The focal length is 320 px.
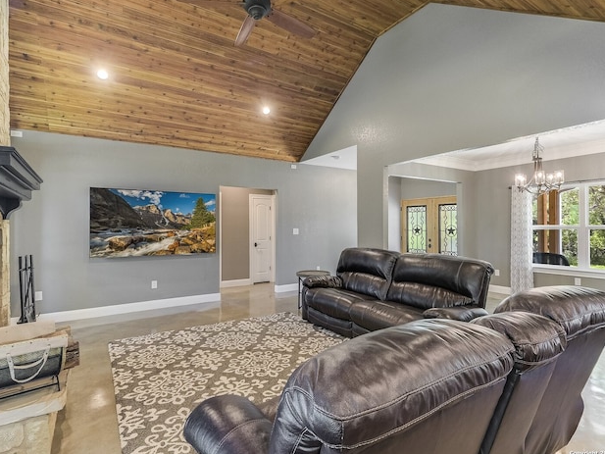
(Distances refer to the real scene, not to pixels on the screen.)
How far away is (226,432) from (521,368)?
969mm

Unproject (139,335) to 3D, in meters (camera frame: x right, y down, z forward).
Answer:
(-2.02, 1.35, 3.96)

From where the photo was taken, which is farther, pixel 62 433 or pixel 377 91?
pixel 377 91

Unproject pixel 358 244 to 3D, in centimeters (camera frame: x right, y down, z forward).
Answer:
(96, 31, 554)

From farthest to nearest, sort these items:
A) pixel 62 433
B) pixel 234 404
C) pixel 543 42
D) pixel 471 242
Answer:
pixel 471 242, pixel 543 42, pixel 62 433, pixel 234 404

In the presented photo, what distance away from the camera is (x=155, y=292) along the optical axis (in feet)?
17.5

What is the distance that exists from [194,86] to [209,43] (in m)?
0.70

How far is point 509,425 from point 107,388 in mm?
2912

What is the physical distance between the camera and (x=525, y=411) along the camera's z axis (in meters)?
1.09

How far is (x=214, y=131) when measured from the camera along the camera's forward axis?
549cm

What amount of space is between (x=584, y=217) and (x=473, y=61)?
3523 mm

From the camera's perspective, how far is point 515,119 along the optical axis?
3573 millimetres

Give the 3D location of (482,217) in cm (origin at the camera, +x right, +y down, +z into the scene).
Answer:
(369, -20, 657)

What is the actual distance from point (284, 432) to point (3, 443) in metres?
1.82

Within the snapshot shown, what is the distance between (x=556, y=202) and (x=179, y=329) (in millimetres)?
6609

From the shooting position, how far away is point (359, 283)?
13.8 ft

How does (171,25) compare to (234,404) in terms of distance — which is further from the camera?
(171,25)

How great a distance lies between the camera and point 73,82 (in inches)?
162

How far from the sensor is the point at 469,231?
6.53m

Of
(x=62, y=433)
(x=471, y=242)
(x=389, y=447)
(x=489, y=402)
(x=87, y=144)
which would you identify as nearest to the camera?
(x=389, y=447)

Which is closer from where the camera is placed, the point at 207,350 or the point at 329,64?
the point at 207,350

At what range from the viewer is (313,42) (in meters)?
4.62

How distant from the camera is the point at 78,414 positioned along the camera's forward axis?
2314mm
